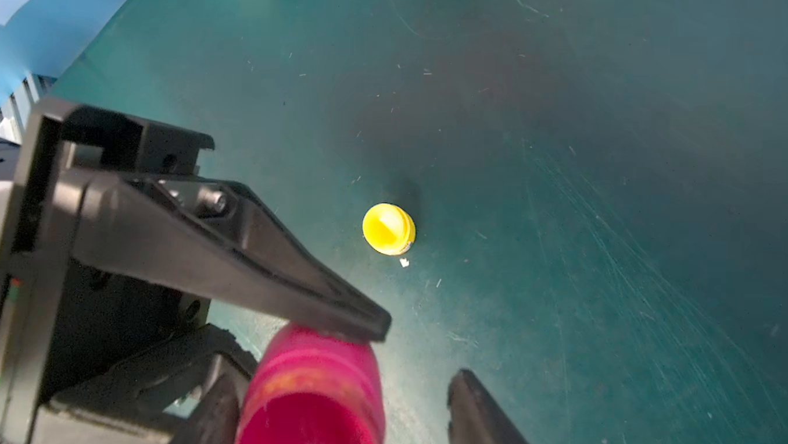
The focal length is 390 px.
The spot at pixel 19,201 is 0.235 metres above the table.
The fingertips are 0.201 metres off the table.
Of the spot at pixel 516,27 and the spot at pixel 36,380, the spot at pixel 516,27 is lower.
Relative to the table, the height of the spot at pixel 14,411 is 0.225 metres.
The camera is 0.299 metres above the table.
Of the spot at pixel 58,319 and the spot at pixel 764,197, the spot at pixel 58,319 is higher.
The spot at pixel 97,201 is 0.229 metres above the table.
